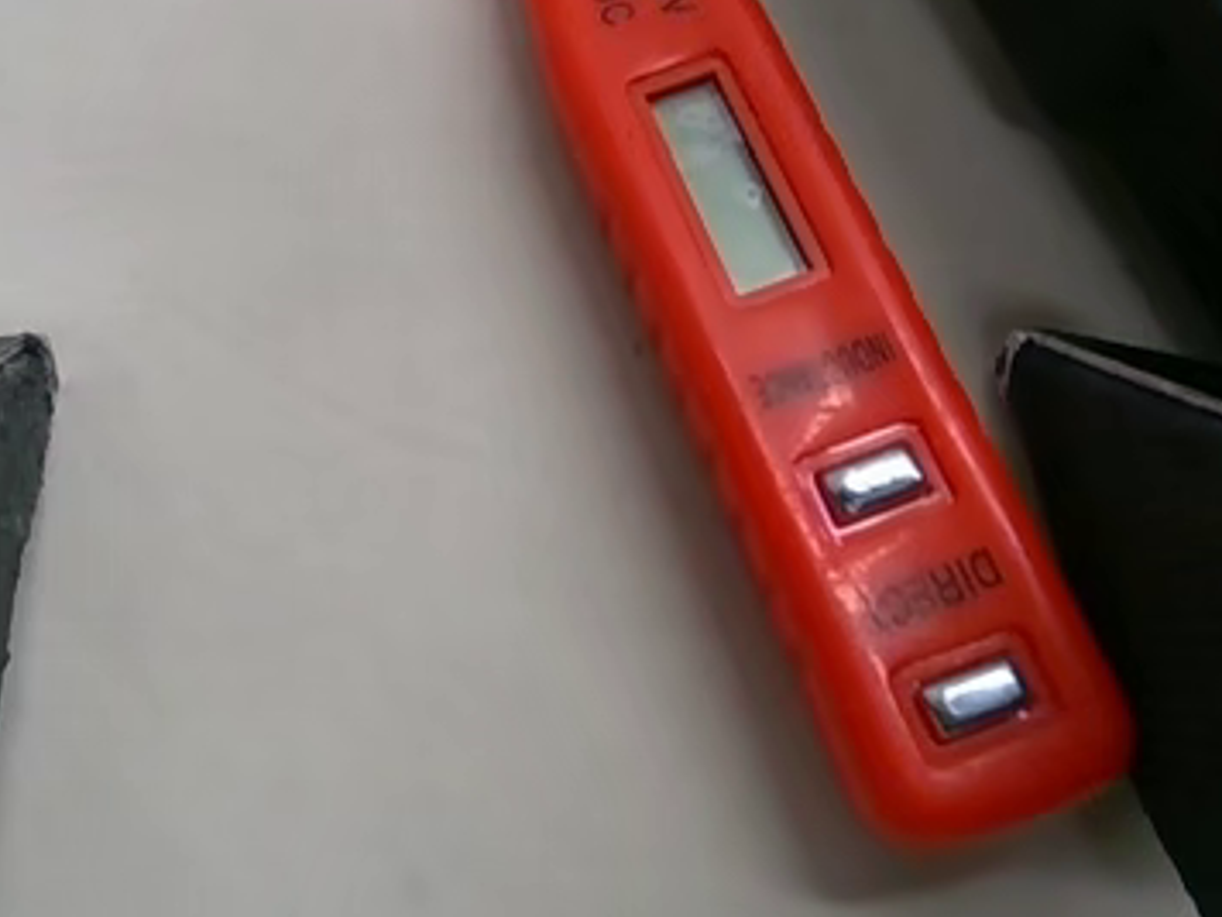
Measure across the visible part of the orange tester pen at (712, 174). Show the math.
Physical size ≈ 1.7 cm
Endpoints: (606, 228), (818, 122)
Size in the image = sqrt((818 - 606)^2 + (228 - 122)^2) = 237 px
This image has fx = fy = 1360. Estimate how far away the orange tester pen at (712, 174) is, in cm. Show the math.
Depth = focal length * physical size / size in the image = 1360 * 1.7 / 237 = 9.8 cm
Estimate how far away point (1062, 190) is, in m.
0.108
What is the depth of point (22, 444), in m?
0.088
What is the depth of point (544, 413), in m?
0.103
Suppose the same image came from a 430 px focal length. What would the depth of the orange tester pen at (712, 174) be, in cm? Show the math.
Depth = focal length * physical size / size in the image = 430 * 1.7 / 237 = 3.1 cm
